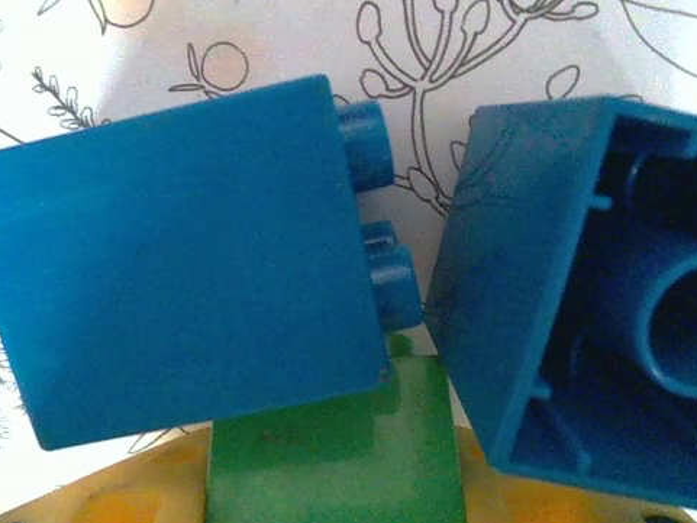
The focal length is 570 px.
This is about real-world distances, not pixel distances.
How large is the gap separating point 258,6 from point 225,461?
0.061 m

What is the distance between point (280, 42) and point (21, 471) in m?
0.083

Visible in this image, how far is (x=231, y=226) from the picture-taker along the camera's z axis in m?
0.054

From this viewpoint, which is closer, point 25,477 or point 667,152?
point 667,152

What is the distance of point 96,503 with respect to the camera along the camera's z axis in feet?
0.220

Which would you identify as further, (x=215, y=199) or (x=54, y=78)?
(x=54, y=78)

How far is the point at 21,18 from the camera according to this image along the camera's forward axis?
0.077 m

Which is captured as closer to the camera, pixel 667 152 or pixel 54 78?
pixel 667 152

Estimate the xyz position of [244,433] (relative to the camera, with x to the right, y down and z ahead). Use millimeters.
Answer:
(-13, 21, 70)

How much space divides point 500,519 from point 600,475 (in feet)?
0.065

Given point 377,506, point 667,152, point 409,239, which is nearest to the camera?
point 667,152

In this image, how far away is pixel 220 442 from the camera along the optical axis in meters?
0.070

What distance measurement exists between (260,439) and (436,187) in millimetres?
44

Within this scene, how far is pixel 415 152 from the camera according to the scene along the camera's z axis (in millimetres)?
84

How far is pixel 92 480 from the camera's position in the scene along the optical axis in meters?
0.073

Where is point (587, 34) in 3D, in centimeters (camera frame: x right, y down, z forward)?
(3.4, -3.2, 8.0)

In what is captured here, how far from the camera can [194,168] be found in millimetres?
52

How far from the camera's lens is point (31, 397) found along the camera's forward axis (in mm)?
57

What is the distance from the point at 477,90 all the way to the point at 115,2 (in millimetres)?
53

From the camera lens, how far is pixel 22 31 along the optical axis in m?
0.078

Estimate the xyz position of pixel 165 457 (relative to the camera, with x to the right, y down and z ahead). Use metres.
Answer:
(-0.026, 0.028, 0.079)

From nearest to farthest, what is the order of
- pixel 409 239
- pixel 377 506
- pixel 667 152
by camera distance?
pixel 667 152, pixel 377 506, pixel 409 239
